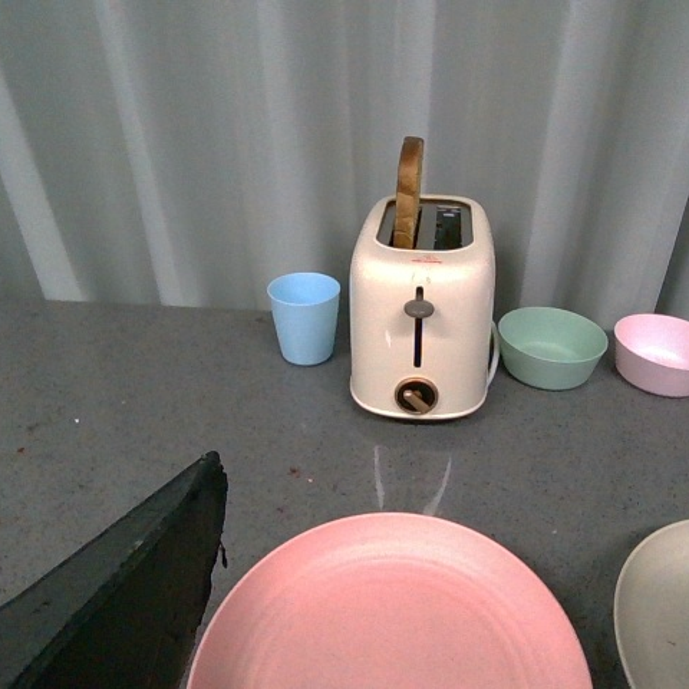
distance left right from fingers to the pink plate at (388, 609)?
2.2 cm to the left

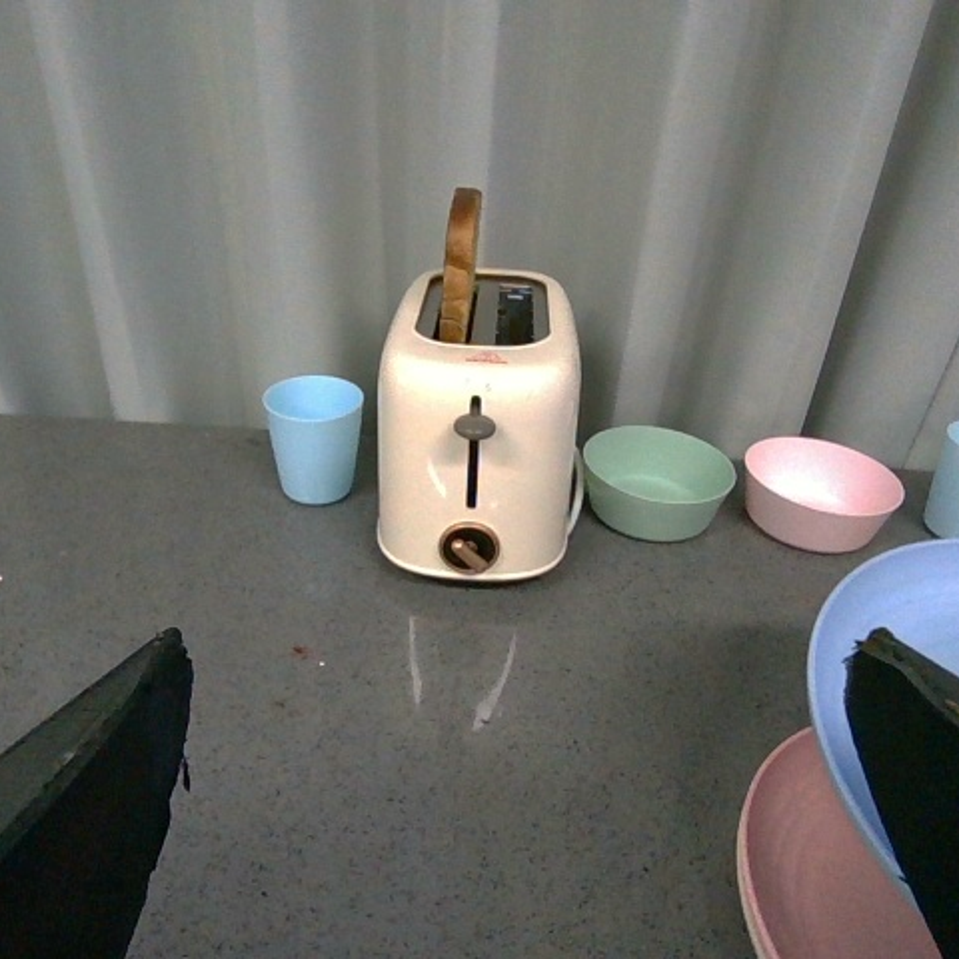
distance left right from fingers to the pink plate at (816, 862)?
16.8 cm to the right

